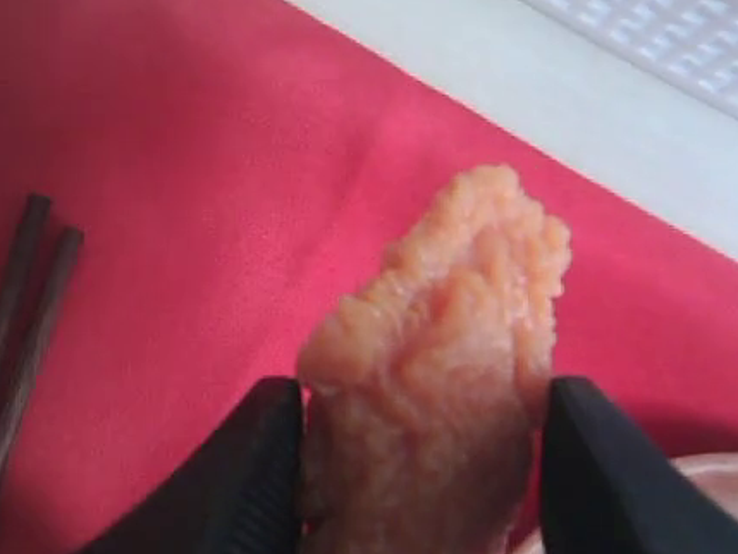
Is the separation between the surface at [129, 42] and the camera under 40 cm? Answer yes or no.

Yes.

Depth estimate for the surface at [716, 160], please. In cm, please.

About 21.4 cm.

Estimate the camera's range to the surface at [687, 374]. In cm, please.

About 19.6 cm.

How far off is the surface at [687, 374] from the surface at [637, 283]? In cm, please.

About 2.4 cm.

